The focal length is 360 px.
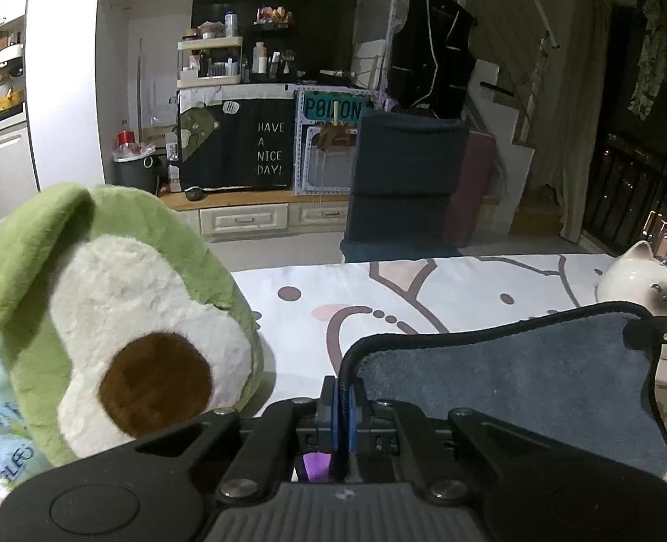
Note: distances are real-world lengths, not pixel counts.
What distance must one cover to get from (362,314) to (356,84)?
1.924m

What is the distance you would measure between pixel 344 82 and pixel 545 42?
52.90 inches

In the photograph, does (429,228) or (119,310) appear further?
(429,228)

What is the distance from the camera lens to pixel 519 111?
6.172 feet

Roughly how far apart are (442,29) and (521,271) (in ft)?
5.336

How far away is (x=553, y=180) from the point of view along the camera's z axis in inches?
101.80

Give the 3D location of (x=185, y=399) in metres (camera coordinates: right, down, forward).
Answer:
(-0.086, 0.072, 0.183)

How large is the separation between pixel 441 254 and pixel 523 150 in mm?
1494

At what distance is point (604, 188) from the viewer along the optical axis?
2.237m

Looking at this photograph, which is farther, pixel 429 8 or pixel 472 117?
pixel 472 117

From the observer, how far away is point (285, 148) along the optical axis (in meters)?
1.795

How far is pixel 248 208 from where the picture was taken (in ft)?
6.043

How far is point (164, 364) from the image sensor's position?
6.96 inches

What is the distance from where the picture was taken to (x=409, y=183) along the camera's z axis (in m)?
1.062

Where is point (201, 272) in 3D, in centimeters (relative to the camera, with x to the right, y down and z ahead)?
(-8.2, 0.0, 21.1)

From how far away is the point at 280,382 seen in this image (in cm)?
27.0

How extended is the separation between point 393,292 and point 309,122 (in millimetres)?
1532

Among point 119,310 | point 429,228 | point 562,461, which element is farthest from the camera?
point 429,228

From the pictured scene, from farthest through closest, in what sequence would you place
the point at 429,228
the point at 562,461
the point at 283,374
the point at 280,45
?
the point at 280,45 > the point at 429,228 > the point at 283,374 > the point at 562,461

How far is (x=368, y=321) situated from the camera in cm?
34.2

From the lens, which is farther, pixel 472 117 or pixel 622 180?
pixel 622 180

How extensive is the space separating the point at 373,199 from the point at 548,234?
219.2 cm

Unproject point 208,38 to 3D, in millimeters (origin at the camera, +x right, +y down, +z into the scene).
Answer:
(-617, -1162, 1403)
